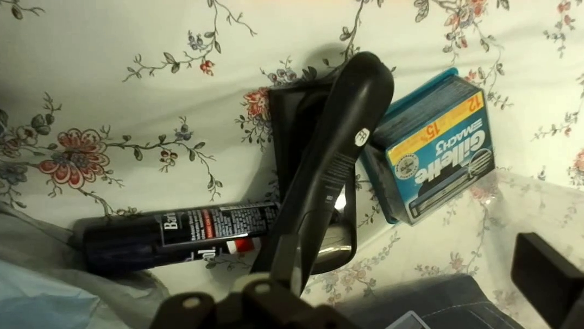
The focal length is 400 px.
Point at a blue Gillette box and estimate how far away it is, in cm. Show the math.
Position in the image: (427, 155)
Edges: (372, 184), (485, 108)
Span in the image = sqrt((485 - 372)^2 + (184 - 108)^2) = 136 px
Physical span ≈ 10.3 cm
Depth = focal length * physical span / span in the image = 400 * 10.3 / 136 = 30.3 cm
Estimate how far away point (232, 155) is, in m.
0.279
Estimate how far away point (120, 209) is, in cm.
26.3
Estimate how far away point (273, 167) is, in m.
0.296
